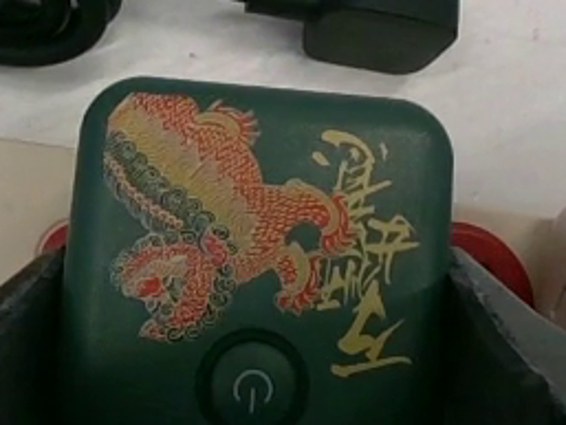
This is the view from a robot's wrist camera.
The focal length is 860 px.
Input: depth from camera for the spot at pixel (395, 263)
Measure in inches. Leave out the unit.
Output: 4.9
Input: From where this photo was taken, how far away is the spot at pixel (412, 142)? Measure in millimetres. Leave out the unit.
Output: 127
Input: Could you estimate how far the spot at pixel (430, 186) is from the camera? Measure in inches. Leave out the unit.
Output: 5.0
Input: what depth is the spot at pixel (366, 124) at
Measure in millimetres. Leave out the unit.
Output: 127
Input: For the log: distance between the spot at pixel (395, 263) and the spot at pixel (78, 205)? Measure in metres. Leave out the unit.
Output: 0.047
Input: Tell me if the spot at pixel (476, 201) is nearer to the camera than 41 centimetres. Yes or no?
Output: Yes
